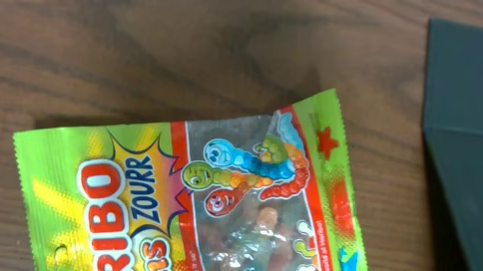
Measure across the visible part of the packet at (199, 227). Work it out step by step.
Actual size ≈ 18.1 cm
Endpoints: (33, 254), (354, 202)
Size in pixels = √((354 − 33)² + (254 − 202)²) = 325 px
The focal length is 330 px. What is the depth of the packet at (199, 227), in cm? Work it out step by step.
Distance from the camera = focal length × actual size ÷ size in pixels = 330 × 18.1 ÷ 325 = 18.4 cm
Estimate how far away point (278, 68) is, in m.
0.211
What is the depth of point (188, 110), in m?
0.201
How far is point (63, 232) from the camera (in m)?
0.172
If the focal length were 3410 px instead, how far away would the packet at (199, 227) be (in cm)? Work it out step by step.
Distance from the camera = focal length × actual size ÷ size in pixels = 3410 × 18.1 ÷ 325 = 189.9 cm
